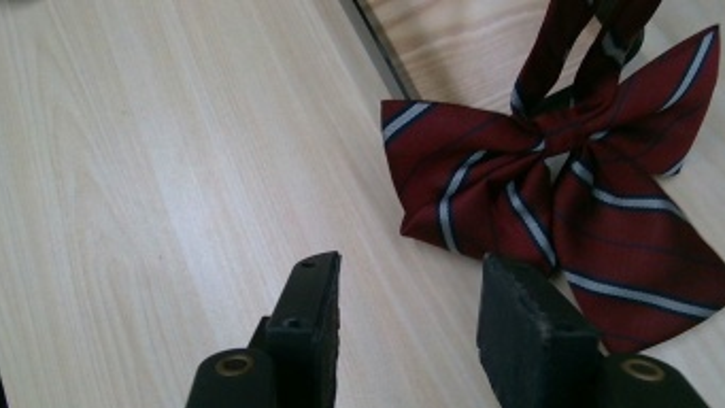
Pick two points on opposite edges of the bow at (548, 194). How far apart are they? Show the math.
True size ≈ 12.1 cm
Endpoints: (403, 224), (678, 169)
Size in the image = √((678 - 403)² + (224 - 169)²) = 280 px
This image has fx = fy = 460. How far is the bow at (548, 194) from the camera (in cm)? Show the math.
Distance from the camera = focal length · true size / size in the image = 460 · 12.1 / 280 = 19.9 cm
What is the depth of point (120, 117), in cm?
24.0
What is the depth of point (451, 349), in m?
0.201
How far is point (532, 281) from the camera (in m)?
0.085
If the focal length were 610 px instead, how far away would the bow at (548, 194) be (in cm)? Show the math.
Distance from the camera = focal length · true size / size in the image = 610 · 12.1 / 280 = 26.4 cm
